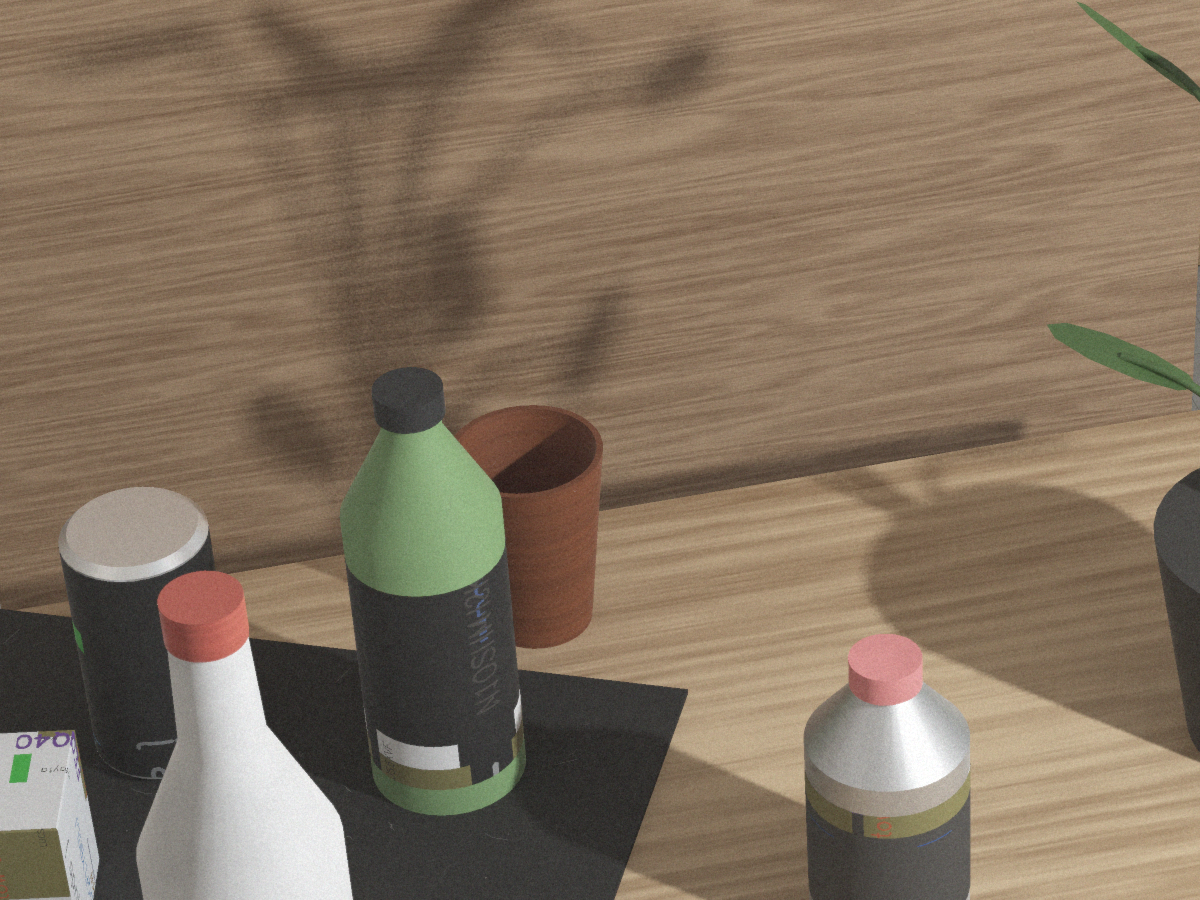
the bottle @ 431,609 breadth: 0.07 m
